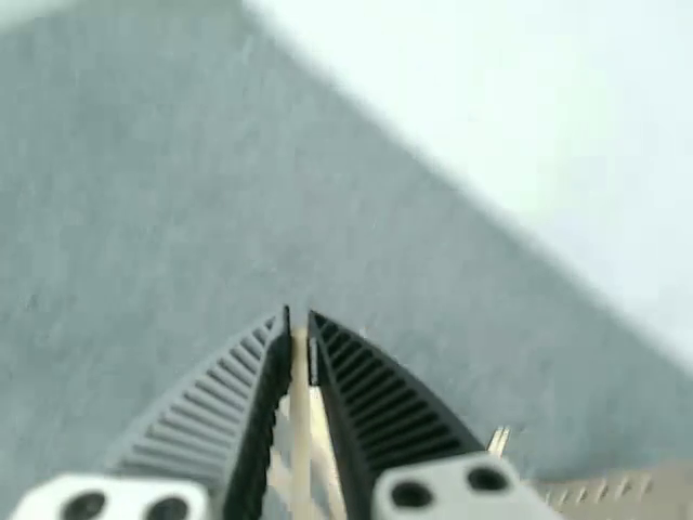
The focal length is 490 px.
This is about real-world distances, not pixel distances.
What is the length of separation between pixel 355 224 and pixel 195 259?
143 millimetres

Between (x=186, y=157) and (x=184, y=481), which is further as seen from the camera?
(x=186, y=157)

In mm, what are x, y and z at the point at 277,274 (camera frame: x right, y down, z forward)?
(-54, 10, 390)

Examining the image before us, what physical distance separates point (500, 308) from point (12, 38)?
490mm

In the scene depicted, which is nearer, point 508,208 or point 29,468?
point 29,468

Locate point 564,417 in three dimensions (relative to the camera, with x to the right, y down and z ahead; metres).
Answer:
(0.183, 0.130, 0.409)

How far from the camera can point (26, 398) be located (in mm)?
299

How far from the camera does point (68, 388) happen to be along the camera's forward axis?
0.309 metres

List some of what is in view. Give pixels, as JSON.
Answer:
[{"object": "single chopstick", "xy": [301, 432]}]

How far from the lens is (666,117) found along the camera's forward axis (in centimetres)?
36.3

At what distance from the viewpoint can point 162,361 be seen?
0.333m

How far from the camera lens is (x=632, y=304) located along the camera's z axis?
0.478 m

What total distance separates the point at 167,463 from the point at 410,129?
0.462 meters

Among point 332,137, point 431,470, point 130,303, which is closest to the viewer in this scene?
point 431,470

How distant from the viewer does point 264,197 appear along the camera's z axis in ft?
1.383

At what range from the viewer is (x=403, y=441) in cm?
8.6

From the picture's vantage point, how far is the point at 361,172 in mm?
469

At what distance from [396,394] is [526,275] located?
41.1 cm
